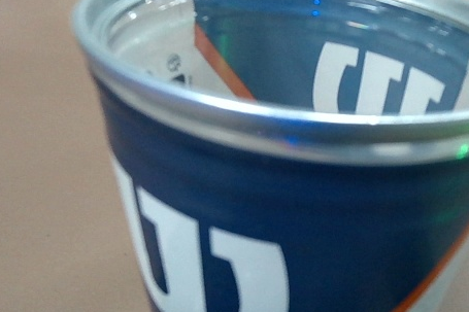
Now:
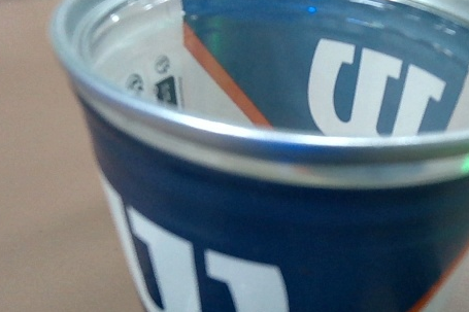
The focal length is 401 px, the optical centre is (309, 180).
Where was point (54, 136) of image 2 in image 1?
[59, 134]
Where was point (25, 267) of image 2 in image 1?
[33, 271]
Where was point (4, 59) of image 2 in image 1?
[6, 52]
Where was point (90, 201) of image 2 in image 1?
[97, 203]
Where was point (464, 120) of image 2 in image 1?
out of view
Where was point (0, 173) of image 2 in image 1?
[5, 173]
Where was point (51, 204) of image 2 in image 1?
[58, 206]
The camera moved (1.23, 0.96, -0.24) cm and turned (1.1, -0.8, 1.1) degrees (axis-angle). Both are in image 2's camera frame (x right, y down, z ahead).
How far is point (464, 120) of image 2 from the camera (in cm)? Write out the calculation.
Match in image 1: out of view, so can't triangulate
Estimated depth ~ 11.6 cm
